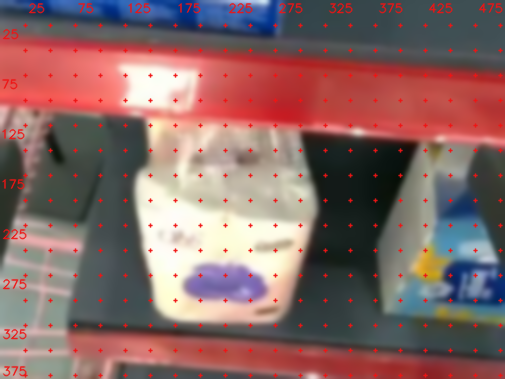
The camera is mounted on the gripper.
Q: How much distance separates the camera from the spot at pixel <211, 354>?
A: Around 65.1 cm.
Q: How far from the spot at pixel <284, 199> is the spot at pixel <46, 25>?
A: Around 27.5 cm.
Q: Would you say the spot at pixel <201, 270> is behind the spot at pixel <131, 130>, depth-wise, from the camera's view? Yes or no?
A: No.
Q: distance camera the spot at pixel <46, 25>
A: Around 30.1 cm.
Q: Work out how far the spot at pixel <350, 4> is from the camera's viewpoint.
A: Around 32.4 cm.
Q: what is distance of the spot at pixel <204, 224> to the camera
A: Around 51.6 cm.
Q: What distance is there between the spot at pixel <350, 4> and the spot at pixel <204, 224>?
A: Around 25.4 cm.
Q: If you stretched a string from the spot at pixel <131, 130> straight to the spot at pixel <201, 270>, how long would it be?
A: Around 28.9 cm.
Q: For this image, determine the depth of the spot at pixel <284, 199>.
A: Around 51.9 cm.
